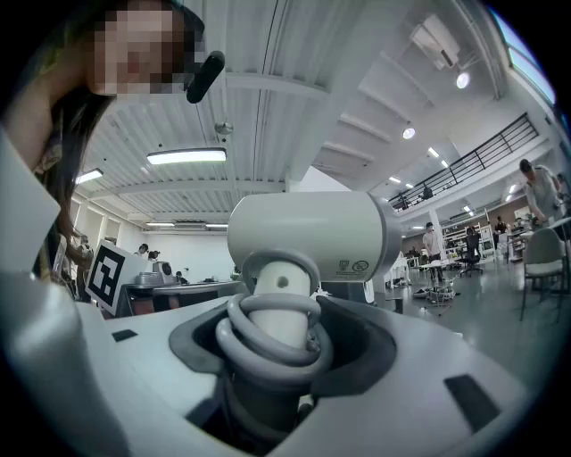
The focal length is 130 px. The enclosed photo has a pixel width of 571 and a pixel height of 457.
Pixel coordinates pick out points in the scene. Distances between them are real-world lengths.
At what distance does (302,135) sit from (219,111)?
1.065 m

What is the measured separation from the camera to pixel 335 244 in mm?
94

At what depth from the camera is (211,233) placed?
474.6cm

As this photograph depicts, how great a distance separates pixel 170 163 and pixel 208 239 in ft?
11.077

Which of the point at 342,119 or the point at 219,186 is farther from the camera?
the point at 342,119

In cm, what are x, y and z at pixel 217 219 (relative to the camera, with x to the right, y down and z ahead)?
(-208.8, -38.0, 415.8)

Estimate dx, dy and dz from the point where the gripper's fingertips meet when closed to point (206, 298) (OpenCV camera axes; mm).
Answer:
(-67, 14, 9)

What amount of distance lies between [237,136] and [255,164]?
0.633m

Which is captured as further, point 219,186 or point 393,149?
point 393,149

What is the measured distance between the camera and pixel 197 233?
181.66 inches

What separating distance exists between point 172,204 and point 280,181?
10.074ft

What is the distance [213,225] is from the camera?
13.615 feet

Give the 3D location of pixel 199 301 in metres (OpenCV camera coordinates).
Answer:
(-0.080, 0.069, 0.112)

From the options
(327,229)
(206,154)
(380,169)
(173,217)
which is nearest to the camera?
(327,229)

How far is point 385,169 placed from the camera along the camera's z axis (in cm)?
525.0

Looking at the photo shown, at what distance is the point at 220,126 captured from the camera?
1082 millimetres

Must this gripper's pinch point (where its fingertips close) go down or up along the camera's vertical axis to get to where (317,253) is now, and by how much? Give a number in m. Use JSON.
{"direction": "up", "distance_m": 0.037}

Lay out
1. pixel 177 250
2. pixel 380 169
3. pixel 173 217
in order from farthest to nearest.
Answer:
pixel 380 169 > pixel 177 250 > pixel 173 217

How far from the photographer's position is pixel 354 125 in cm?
431.5

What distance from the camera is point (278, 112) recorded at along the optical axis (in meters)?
1.256

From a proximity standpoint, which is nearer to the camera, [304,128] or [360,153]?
[304,128]

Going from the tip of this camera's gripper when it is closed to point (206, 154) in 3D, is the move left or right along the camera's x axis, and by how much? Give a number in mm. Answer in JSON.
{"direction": "left", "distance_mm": 925}

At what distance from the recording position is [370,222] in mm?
92

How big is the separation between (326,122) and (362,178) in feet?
22.702

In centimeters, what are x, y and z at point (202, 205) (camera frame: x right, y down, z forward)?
(-219.4, -70.3, 345.1)

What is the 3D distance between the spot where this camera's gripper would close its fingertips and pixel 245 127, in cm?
192.5

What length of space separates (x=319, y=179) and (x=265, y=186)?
1.673m
